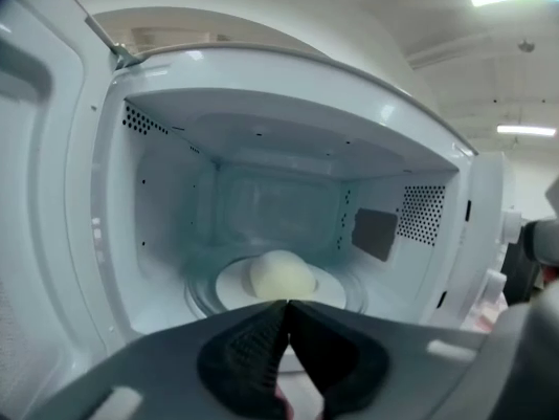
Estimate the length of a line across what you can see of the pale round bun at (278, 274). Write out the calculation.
Actual size ≈ 7.2 cm
Edges: (249, 276), (312, 273)
Apparent size = √((312 − 249)² + (276 − 273)²) = 63 px
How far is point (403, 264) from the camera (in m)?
0.167
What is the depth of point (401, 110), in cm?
8.3
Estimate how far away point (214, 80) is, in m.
0.070
